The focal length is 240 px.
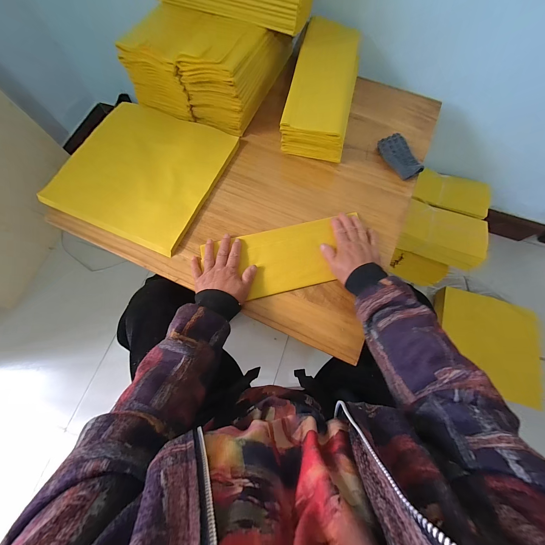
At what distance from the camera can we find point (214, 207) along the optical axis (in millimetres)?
489

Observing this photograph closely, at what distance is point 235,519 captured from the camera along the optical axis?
0.15 m

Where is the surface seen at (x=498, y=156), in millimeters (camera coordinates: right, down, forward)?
(851, -435, 895)

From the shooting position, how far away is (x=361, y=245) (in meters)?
0.42

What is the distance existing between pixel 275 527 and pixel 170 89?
2.222 feet

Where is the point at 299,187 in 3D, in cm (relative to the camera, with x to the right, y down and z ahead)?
(5.7, -17.9, 50.3)

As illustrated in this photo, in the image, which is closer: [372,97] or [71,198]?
[71,198]

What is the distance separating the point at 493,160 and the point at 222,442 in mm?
1276

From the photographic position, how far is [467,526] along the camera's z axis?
135 millimetres

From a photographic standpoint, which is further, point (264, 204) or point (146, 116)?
point (146, 116)

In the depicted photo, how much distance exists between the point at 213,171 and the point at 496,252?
120.9cm

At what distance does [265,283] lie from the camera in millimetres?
435

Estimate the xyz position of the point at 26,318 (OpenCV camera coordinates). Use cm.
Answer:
(-88.3, 16.4, 85.3)

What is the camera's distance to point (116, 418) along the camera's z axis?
0.24 metres

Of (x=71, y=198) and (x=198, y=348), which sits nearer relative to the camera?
(x=198, y=348)

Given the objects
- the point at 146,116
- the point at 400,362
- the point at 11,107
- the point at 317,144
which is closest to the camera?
the point at 400,362

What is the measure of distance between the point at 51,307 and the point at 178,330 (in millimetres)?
898

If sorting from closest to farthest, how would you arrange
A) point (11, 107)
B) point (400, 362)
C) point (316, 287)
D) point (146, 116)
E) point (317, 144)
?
point (400, 362), point (316, 287), point (317, 144), point (146, 116), point (11, 107)

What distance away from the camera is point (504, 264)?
3.488 ft

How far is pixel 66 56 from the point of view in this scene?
0.94 metres

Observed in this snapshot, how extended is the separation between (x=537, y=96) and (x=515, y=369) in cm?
89.4

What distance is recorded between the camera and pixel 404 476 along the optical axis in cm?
17.3

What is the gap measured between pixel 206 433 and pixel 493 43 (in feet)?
4.47
